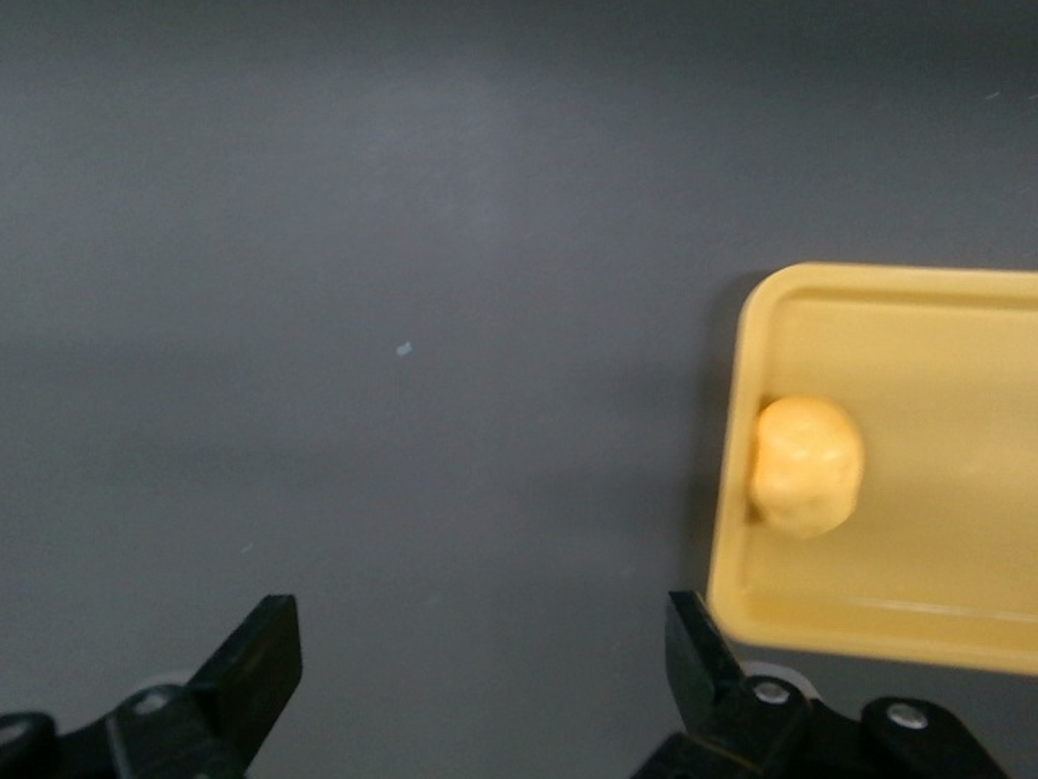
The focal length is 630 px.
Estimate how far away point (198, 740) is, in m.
0.09
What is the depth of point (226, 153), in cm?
43.7
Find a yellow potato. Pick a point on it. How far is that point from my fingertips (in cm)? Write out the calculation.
Where the fingertips would meet: pixel (484, 634), depth ≈ 16.4 cm
Yellow potato: pixel (808, 466), depth ≈ 38.1 cm
Forward = object depth − fingertip depth = 38.1 − 16.4 = 21.7 cm
Right of the fingertips ≈ 18.3 cm
Down from the fingertips ≈ -2.0 cm
Total distance = √(forward² + right² + down²) = √(21.7² + 18.3² + (-2.0)²) = 28.5 cm
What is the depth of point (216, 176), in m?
0.44
